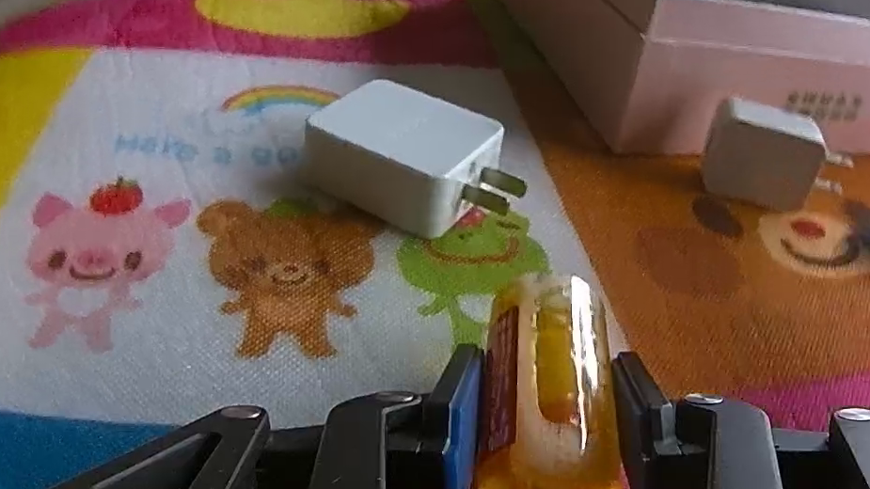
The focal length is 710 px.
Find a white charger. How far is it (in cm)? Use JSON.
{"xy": [387, 149], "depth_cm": 21.0}
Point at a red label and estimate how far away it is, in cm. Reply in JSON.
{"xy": [501, 356], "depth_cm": 13.7}
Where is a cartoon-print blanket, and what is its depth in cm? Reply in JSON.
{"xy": [78, 245], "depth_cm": 17.7}
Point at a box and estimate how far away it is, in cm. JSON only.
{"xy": [783, 29], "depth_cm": 26.8}
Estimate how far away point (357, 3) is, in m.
0.379
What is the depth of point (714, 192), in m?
0.269
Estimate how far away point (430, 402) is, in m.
0.106
